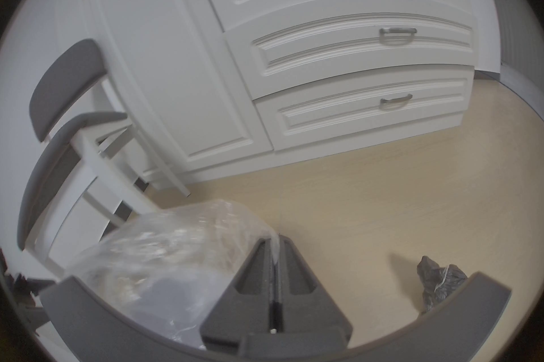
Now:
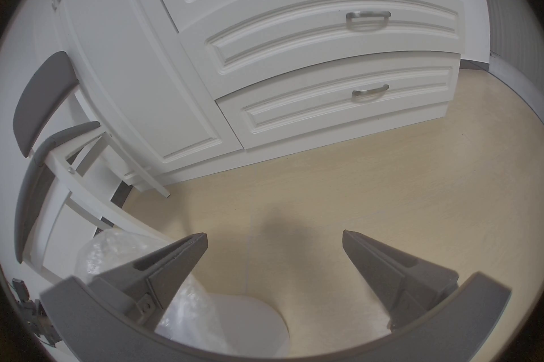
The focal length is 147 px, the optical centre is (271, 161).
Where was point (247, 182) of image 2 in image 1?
[275, 183]
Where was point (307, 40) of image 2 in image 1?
[344, 50]
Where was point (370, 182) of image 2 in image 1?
[395, 185]
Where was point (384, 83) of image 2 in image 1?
[408, 93]
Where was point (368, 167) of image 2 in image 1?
[393, 171]
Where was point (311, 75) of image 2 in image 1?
[345, 82]
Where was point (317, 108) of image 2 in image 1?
[348, 113]
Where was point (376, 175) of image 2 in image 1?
[400, 178]
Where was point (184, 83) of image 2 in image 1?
[223, 81]
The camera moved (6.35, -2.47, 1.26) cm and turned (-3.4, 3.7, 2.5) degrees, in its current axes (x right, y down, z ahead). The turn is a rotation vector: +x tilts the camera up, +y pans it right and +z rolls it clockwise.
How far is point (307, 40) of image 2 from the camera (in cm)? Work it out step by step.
In image 1: (344, 50)
Lens distortion: too large to triangulate
Depth by eye: about 24.4 cm
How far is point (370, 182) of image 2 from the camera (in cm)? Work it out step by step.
In image 1: (395, 185)
Lens distortion: too large to triangulate
Depth by eye: about 33.4 cm
